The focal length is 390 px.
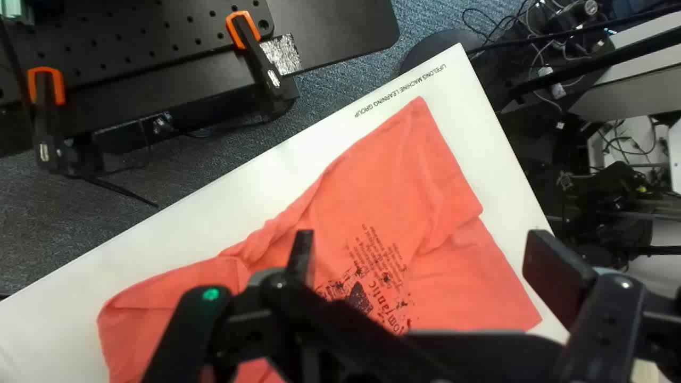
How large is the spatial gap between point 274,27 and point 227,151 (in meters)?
0.896

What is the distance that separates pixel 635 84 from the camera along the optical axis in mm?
1091

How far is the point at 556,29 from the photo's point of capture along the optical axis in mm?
1028

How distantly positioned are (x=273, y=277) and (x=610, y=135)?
1.426 m

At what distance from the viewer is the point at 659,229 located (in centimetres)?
92.1

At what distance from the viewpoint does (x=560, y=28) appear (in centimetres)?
102.1

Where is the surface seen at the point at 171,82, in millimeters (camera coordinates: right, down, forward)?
(-196, -126, 448)

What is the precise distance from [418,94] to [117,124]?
1.265 feet

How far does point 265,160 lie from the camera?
51.7 centimetres

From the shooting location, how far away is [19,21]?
396 millimetres

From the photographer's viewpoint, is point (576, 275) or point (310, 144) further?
point (310, 144)

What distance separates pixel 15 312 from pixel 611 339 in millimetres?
597

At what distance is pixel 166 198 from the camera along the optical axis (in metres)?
1.269

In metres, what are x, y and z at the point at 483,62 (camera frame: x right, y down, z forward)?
(0.377, -0.347, 1.042)

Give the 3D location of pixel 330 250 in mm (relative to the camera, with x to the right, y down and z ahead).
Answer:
(-16, 79, 532)

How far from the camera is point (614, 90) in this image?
1.138m

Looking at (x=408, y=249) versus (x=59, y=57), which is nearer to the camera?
(x=59, y=57)

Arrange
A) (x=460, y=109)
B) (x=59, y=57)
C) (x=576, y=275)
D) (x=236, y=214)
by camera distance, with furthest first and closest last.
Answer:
1. (x=460, y=109)
2. (x=236, y=214)
3. (x=59, y=57)
4. (x=576, y=275)

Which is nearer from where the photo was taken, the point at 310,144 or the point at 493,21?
the point at 310,144

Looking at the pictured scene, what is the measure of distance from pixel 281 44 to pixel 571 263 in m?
0.431

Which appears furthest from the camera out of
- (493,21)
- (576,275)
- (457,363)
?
(493,21)

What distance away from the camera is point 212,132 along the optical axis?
4.249ft

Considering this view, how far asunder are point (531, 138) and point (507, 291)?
0.822 metres
